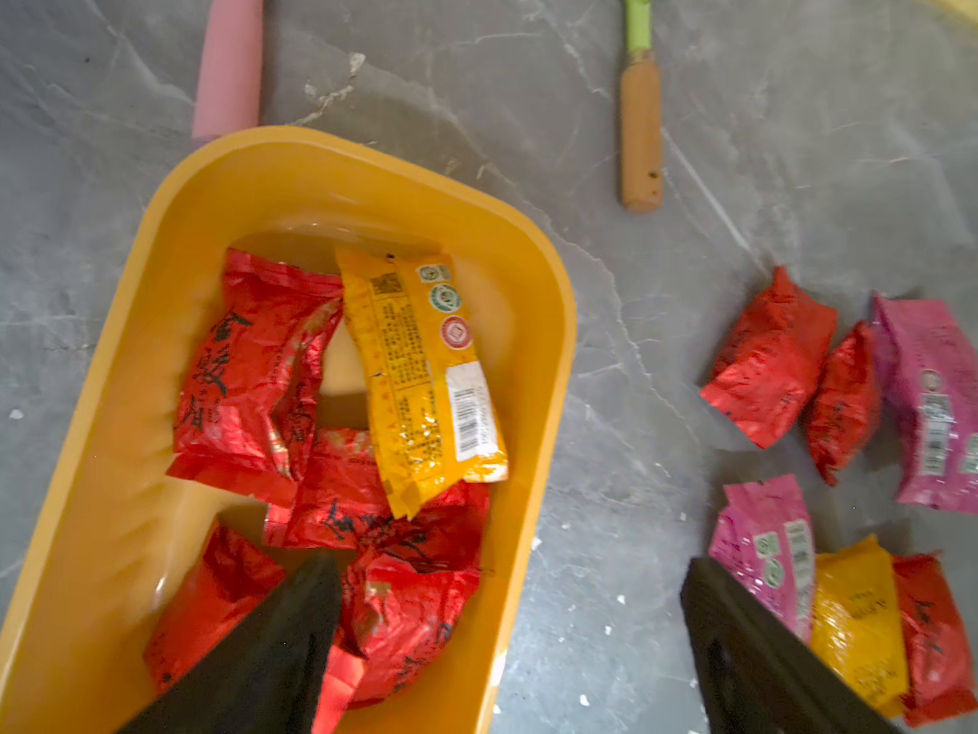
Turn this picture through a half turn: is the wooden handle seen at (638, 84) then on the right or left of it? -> left
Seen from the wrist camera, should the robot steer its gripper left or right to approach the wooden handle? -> right
